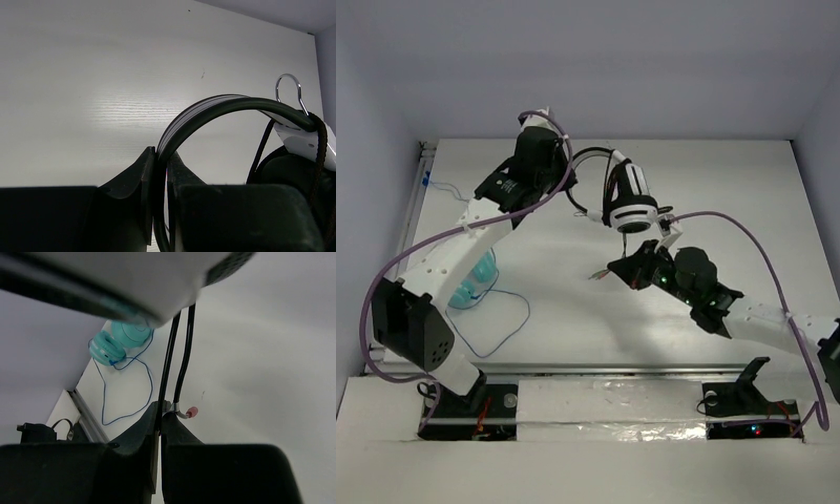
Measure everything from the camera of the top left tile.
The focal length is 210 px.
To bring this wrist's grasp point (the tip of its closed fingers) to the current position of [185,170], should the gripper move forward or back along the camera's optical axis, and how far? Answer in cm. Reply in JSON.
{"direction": "back", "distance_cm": 5.2}

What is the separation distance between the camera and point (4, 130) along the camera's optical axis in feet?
1.043

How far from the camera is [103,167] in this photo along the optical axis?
1.224ft

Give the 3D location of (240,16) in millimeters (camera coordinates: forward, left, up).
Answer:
(552, -192, 306)

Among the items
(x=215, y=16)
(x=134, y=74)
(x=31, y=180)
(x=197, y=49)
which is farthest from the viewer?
(x=215, y=16)

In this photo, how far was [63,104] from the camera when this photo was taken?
14.02 inches

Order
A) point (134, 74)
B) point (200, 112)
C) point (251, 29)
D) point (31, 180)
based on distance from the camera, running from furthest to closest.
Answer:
point (251, 29) > point (134, 74) > point (31, 180) > point (200, 112)

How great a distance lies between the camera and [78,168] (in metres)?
0.356

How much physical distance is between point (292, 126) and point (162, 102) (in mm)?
304

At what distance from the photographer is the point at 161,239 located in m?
0.114

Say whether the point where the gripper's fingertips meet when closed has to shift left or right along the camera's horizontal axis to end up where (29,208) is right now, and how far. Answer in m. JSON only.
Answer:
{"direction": "left", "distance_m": 0.016}

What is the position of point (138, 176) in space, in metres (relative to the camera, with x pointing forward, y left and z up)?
(0.090, 0.013, -0.021)

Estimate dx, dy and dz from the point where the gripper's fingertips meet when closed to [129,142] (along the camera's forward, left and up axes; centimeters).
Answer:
(24.8, 7.1, -0.9)

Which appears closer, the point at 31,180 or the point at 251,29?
the point at 31,180

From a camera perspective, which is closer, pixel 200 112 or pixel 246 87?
pixel 200 112

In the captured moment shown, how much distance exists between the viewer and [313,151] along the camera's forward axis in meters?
0.151

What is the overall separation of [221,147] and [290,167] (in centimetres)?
31.1

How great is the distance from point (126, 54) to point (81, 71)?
9.5 cm

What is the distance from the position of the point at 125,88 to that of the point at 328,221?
0.359m

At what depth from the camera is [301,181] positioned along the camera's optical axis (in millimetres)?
162

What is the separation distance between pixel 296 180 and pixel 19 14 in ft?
1.510

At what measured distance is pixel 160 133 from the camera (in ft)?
1.394

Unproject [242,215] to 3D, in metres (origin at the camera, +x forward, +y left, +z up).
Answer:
(0.031, -0.011, -0.013)

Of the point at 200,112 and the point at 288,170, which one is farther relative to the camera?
the point at 288,170

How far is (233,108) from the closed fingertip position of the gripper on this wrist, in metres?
0.059

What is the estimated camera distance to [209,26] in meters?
0.505

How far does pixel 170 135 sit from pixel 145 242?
65mm
